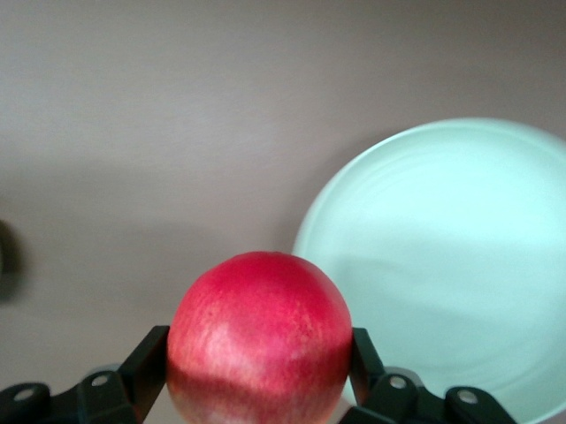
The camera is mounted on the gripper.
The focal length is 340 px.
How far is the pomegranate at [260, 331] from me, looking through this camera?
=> The distance between the lens and the pomegranate at [260, 331] is 0.122 metres.
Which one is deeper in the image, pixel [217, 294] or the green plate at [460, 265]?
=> Of the green plate at [460, 265] and pixel [217, 294], the one sitting further away is the green plate at [460, 265].
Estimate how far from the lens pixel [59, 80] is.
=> By my estimate, pixel [59, 80] is 0.293 metres from the camera.
